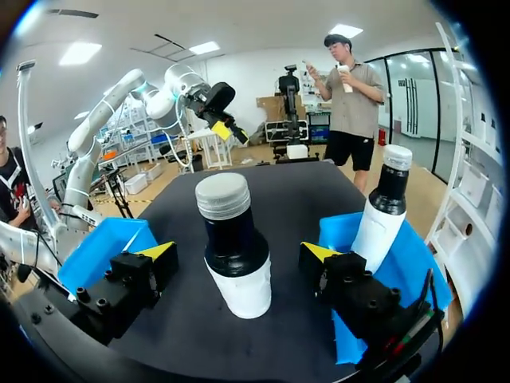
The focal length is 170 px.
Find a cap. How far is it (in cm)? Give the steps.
Location: (221, 195)
Edges: (196, 203), (248, 190)
Size in pixels = sqrt((248 - 196)^2 + (203 - 190)^2) = 54 px
True size ≈ 3.8 cm
Depth = focal length * true size / size in pixels = 170 * 3.8 / 54 = 12.0 cm
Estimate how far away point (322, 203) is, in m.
0.404
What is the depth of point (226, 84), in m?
0.365
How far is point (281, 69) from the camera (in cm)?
342.8
